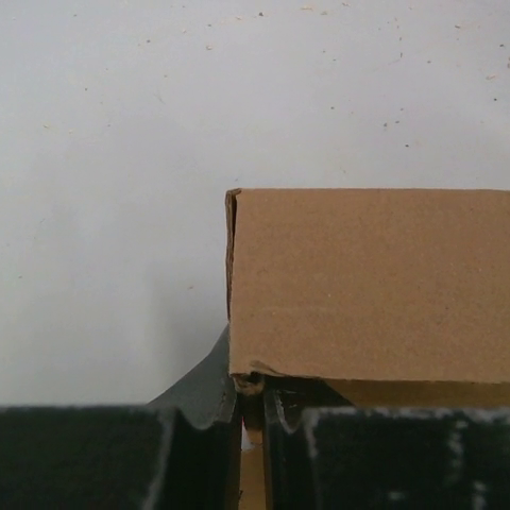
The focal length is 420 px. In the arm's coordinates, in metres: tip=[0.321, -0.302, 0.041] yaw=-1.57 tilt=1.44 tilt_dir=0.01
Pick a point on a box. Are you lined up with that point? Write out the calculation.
Box: at (402, 296)
Spot straight below the gripper: (253, 307)
Error right in the picture ≈ 0.038 m
Error up in the picture ≈ -0.022 m, ignoring height (the point only appears above the landing spot because of the viewpoint)
Picture right, in the arm's axes = (cos(yaw), sin(yaw)) = (cos(-1.57), sin(-1.57)) = (0.001, -1.000)
Picture up, in the arm's axes = (-sin(yaw), cos(yaw)) = (1.000, 0.001)
Move = error right · picture right + error up · picture up = 0.038 · (0.001, -1.000) + (-0.022) · (1.000, 0.001) = (-0.022, -0.038) m
Goal = tip + move = (0.321, -0.302) + (-0.022, -0.038) = (0.299, -0.340) m
Length of the move = √((-0.022)² + (-0.038)²) = 0.044 m
Lined up (within 0.02 m)? 0.044 ≥ 0.02, so no
